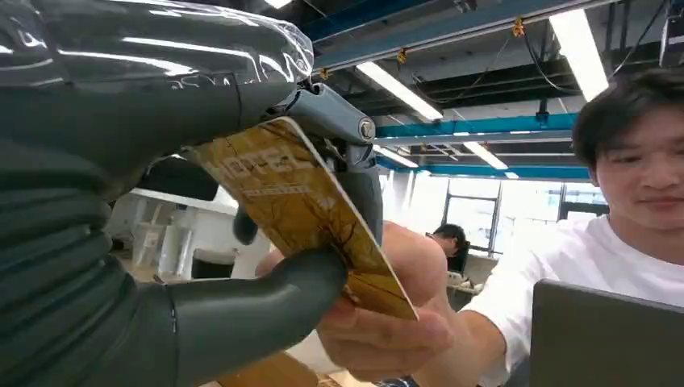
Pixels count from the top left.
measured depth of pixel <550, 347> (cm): 20.1
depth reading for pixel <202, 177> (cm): 108.6
